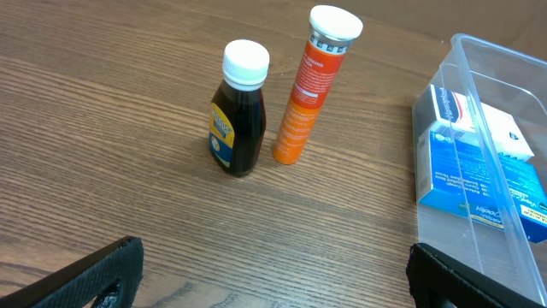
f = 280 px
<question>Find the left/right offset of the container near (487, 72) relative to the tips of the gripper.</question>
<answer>Best guess: 25.2 cm right.</answer>
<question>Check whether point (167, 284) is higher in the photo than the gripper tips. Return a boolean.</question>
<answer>False.</answer>
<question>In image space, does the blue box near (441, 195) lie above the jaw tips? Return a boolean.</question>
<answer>True.</answer>
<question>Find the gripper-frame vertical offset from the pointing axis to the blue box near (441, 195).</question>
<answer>The up/down offset of the blue box near (441, 195) from the tool axis, in gripper coordinates, is 7.2 cm down.</answer>
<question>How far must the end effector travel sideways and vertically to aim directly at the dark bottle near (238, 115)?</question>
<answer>The move is 2.6 cm left and 1.0 cm up.</answer>
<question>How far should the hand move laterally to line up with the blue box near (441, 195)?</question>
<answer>15.3 cm right to line up with the blue box near (441, 195).</answer>
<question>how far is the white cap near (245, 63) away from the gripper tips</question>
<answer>It measures 12.0 cm.</answer>
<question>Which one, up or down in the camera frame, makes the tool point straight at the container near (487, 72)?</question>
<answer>Up.</answer>
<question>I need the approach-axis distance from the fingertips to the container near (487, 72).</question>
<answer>Estimated 26.4 cm.</answer>
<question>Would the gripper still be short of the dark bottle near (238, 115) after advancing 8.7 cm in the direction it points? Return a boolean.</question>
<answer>true</answer>
